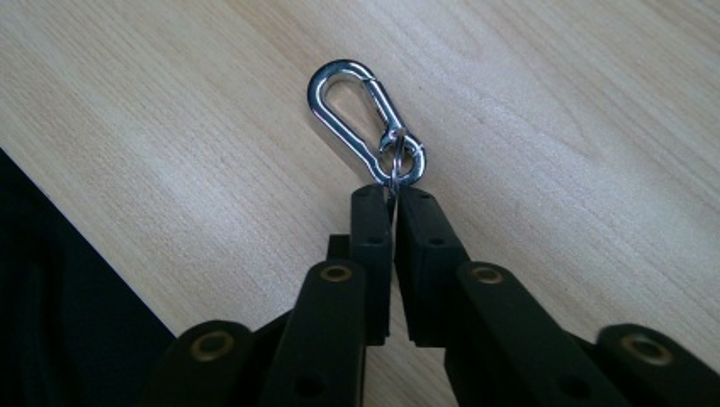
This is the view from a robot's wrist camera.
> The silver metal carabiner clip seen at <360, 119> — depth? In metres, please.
0.122
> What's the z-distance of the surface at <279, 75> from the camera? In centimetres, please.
12.5
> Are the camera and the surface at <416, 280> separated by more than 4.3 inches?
No.
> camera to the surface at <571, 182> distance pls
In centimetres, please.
11.5
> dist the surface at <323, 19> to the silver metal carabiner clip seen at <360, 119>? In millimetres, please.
38
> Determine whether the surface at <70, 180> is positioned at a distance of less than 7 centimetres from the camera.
No.
